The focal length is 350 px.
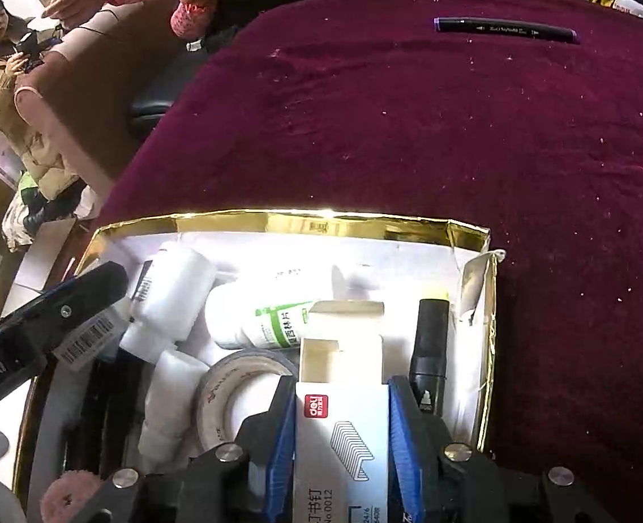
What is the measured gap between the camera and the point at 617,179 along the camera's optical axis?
14.6cm

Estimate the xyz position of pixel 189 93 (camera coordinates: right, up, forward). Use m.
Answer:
(-0.149, 0.192, 0.341)

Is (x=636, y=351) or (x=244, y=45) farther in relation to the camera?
(x=244, y=45)

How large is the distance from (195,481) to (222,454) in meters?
0.012

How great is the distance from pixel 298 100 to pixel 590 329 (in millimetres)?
258

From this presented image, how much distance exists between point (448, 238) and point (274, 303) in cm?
7.1

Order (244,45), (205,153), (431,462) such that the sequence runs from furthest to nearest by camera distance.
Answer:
(244,45) > (205,153) > (431,462)

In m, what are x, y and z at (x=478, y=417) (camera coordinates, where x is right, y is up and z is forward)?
(0.046, -0.045, 0.088)

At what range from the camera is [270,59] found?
1.064 ft

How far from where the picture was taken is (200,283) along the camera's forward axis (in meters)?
0.171

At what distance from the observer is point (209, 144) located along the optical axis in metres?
0.271

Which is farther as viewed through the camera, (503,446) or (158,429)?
(158,429)

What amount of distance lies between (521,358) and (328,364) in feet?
0.266

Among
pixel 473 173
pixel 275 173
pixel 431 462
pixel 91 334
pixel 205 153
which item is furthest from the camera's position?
pixel 205 153

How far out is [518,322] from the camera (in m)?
0.131

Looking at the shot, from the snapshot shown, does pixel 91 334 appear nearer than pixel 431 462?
No

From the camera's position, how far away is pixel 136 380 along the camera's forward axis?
16.8cm

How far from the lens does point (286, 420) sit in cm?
9.2

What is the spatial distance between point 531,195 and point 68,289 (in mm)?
227

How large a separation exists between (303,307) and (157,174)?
220 millimetres

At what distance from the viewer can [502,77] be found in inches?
8.46

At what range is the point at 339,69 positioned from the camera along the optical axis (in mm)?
274

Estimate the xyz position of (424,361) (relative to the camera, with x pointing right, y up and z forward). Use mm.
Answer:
(39, -37, 123)
